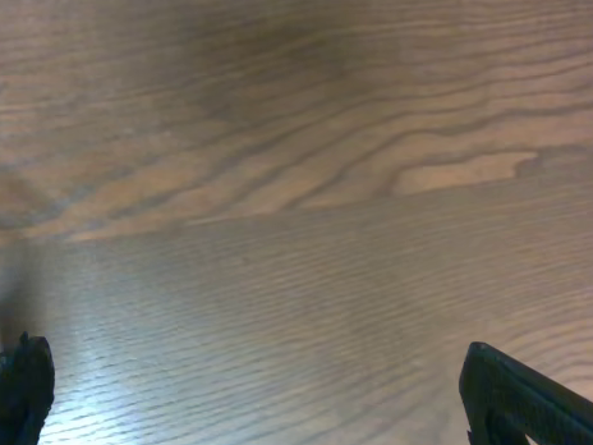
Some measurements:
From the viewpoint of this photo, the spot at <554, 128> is 0.34 m away.
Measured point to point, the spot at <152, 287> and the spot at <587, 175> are 0.34 m apart.
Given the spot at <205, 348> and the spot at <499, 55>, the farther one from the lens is the spot at <499, 55>.
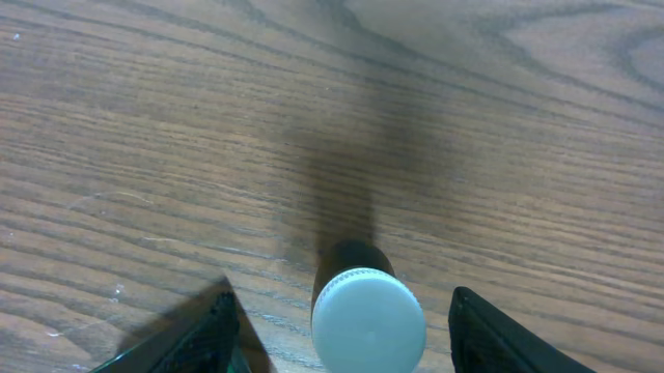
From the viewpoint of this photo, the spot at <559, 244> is 0.20 m away.
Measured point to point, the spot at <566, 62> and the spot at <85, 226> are 0.33 m apart.
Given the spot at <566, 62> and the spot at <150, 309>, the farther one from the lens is the spot at <566, 62>.
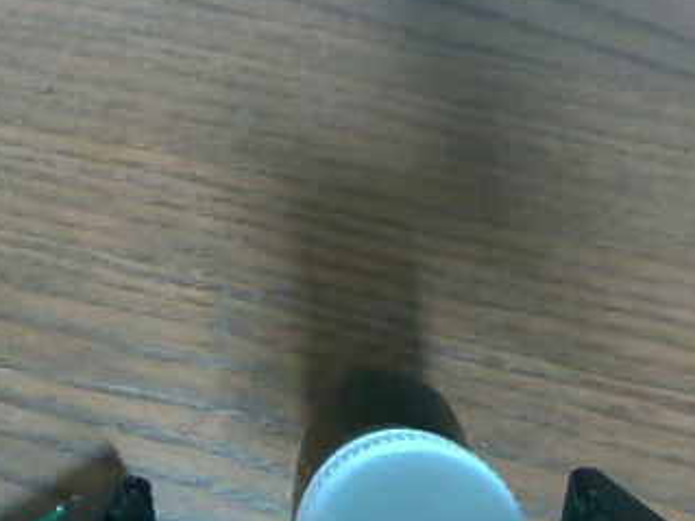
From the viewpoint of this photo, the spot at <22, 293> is 0.20 m away.
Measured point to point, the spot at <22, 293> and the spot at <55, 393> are 0.03 m apart.
